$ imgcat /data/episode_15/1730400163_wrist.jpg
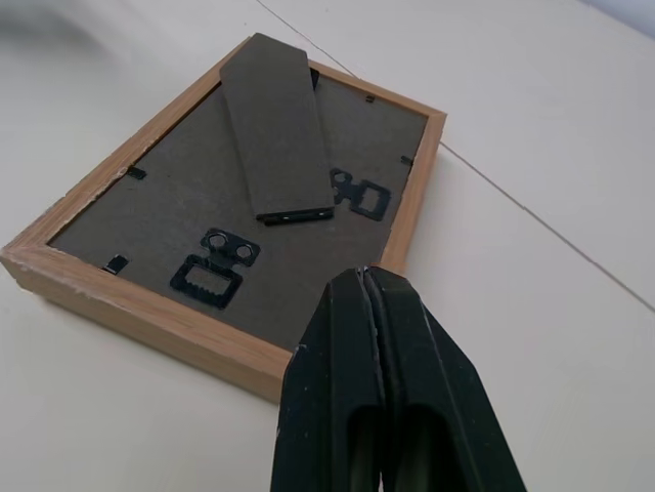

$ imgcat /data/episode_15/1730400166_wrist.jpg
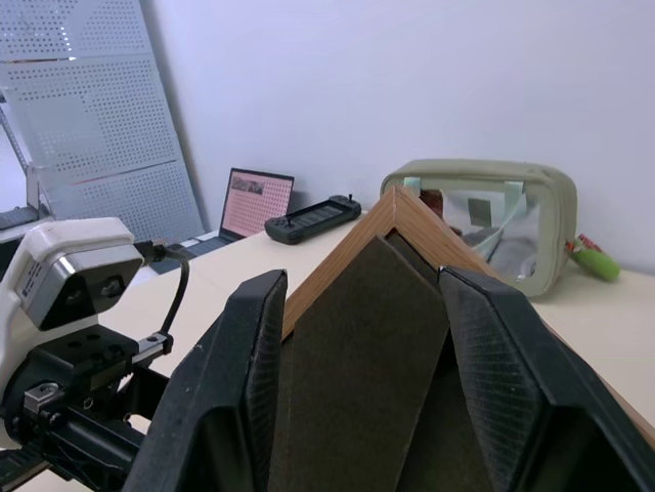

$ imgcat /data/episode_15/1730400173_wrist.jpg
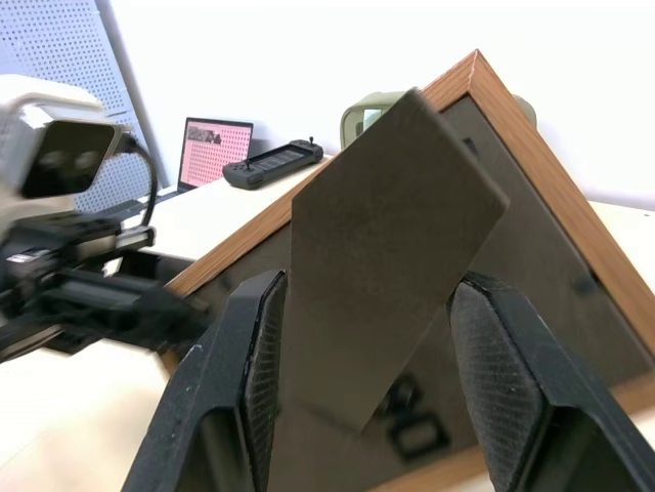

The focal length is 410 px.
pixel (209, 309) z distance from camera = 0.179 meters
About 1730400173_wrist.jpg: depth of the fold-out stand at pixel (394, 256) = 0.107 meters
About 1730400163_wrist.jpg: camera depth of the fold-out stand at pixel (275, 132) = 0.179 meters
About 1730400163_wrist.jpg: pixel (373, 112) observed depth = 0.212 meters
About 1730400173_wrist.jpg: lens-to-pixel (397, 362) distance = 0.125 meters
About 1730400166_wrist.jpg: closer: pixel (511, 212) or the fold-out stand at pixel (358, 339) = the fold-out stand at pixel (358, 339)
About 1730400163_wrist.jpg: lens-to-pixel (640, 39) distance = 0.425 meters
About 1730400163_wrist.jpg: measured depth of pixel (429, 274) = 0.184 meters
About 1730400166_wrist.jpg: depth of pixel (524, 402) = 0.062 meters
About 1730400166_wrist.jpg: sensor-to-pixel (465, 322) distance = 0.089 meters
